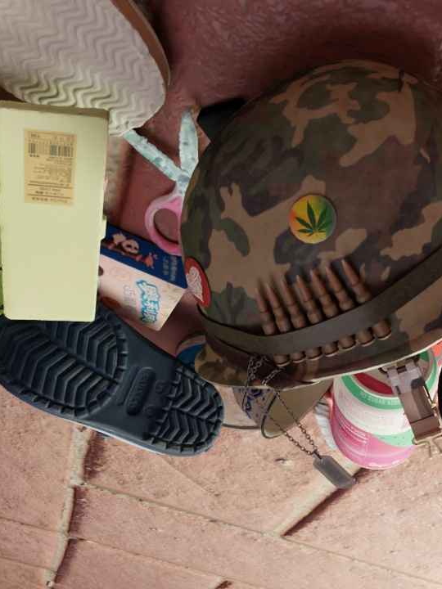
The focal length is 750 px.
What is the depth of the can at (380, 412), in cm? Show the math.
Edges: (441, 341), (349, 459)
Real size ≈ 13.8 cm
Size in the image = √((441 - 349)² + (459 - 341)²) = 150 px
Depth = focal length · real size / size in the image = 750 · 13.8 / 150 = 69.0 cm
